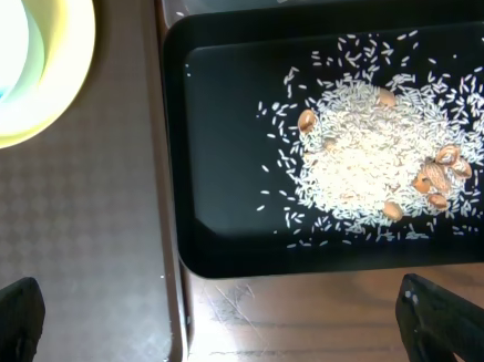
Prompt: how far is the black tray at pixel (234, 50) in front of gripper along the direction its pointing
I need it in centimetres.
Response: 23.2 centimetres

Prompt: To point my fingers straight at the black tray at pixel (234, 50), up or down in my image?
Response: up

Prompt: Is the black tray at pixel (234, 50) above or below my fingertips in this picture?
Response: above

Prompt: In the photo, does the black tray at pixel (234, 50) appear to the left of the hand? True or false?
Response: false

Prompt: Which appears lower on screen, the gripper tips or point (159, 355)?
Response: point (159, 355)

